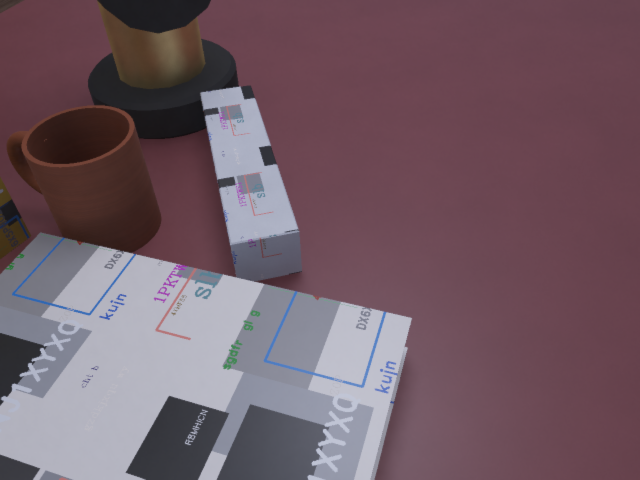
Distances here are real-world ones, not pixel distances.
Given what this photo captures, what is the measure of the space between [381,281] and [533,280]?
0.320ft

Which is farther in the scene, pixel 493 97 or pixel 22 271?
pixel 493 97

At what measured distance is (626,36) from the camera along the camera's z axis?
60.8 cm

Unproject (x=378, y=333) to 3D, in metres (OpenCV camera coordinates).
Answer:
(0.031, 0.050, 0.306)

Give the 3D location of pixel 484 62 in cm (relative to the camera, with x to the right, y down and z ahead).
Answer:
(16.5, -17.9, 57.5)

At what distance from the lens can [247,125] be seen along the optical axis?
1.429ft

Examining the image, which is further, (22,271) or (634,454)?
(22,271)

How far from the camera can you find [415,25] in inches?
25.21

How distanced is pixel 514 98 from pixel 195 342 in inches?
14.87

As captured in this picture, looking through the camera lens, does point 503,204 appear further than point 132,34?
No

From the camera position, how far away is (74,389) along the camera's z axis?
0.286 metres

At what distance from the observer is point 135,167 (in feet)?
1.202

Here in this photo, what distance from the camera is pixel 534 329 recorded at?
13.39 inches

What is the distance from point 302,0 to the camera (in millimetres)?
698

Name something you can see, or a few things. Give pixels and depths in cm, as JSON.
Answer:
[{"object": "mug", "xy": [95, 187], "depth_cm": 35.0}]

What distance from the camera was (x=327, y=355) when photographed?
0.297 metres

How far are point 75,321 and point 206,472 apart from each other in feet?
0.395

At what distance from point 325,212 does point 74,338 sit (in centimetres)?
19.0
